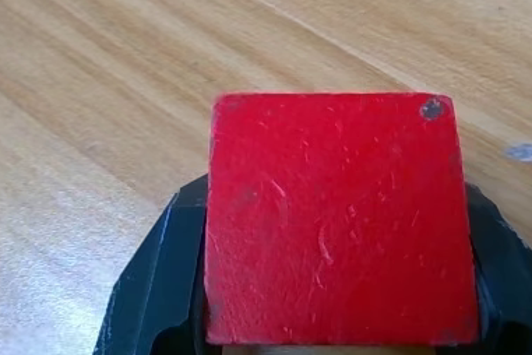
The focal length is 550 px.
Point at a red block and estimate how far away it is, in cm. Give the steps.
Position in the image: (341, 215)
Edge pixels: (207, 219), (468, 219)
Span in pixels = 468 − 207 = 261 px
Actual span ≈ 4.3 cm
Depth = focal length × actual span ÷ span in pixels = 550 × 4.3 ÷ 261 = 9.1 cm
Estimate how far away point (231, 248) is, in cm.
9.0
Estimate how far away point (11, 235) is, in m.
0.13
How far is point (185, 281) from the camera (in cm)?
9.0
